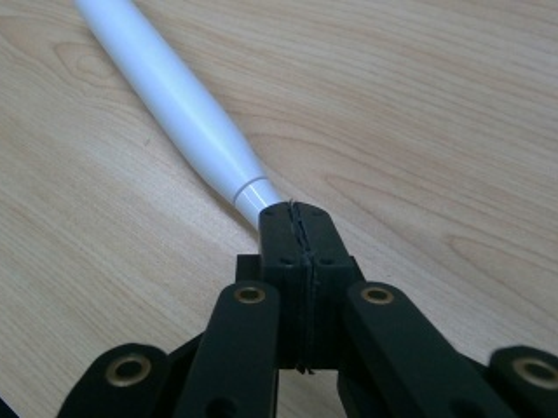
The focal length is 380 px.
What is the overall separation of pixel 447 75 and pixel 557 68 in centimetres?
4.5

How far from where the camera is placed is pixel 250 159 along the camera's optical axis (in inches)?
5.60

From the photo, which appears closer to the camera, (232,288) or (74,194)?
(232,288)

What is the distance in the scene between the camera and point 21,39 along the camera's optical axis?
7.99 inches

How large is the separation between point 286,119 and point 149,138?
0.206 feet

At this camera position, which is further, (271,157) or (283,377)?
(271,157)

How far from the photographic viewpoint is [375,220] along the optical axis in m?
0.15

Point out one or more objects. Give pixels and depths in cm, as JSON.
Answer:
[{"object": "stick", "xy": [170, 87], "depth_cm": 15.5}]

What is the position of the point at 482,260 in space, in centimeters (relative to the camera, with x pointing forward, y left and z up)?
(13.7, -7.2, -1.8)

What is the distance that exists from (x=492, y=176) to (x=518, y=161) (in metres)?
0.01

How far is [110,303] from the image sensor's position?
0.14 metres

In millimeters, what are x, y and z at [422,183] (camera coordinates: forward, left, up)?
(150, -56, 10)

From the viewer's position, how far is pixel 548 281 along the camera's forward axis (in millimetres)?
133

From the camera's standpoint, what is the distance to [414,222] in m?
0.14

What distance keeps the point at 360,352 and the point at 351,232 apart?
0.275 feet

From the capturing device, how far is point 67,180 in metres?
0.16

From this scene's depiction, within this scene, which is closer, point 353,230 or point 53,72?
point 353,230

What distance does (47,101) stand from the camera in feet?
0.60
